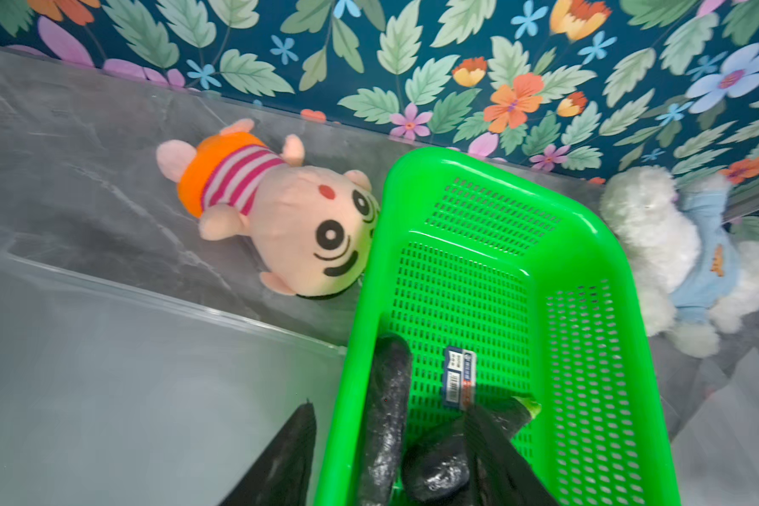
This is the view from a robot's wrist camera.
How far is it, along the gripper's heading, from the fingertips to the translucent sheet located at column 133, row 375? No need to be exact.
approximately 4 inches
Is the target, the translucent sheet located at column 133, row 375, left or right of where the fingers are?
left
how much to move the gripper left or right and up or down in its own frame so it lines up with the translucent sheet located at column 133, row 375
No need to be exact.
8 inches to the left and 3 inches down
